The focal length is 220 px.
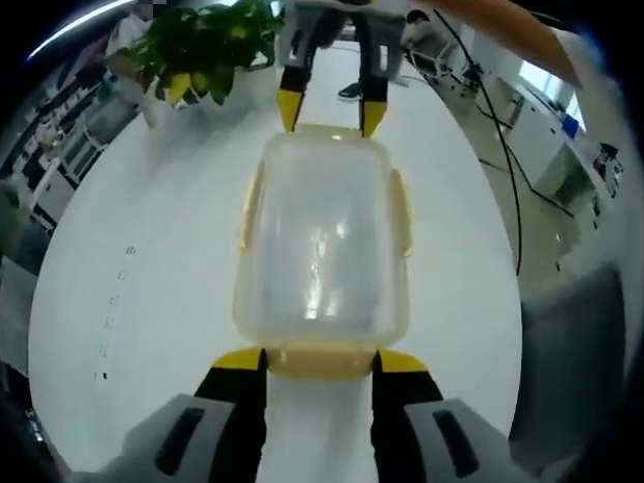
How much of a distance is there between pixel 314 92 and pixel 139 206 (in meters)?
0.482

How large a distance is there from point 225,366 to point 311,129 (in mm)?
186

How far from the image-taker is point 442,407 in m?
0.049

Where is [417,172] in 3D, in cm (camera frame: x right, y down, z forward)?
(15.4, -11.2, 31.8)

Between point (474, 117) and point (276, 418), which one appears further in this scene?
point (474, 117)

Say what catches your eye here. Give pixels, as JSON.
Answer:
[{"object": "clear plastic food container", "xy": [322, 239]}, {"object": "person", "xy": [126, 26]}, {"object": "potted green plant", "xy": [199, 47]}, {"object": "white table", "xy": [126, 250]}]

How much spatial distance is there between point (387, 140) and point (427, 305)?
0.964 ft

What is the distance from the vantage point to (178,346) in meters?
0.191

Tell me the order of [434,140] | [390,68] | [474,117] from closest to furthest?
[390,68], [434,140], [474,117]

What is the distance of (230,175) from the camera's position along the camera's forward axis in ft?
1.041

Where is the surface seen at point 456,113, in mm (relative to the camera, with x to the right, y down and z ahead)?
(1714, -1641, 2056)

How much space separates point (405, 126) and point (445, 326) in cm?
38.4

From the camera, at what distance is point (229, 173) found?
319 millimetres

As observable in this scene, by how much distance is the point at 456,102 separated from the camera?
2.260 metres

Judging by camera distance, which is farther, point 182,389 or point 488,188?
point 488,188

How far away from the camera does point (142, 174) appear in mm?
346

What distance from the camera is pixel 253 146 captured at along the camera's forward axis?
1.159 ft

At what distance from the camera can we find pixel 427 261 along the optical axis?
24.2 cm
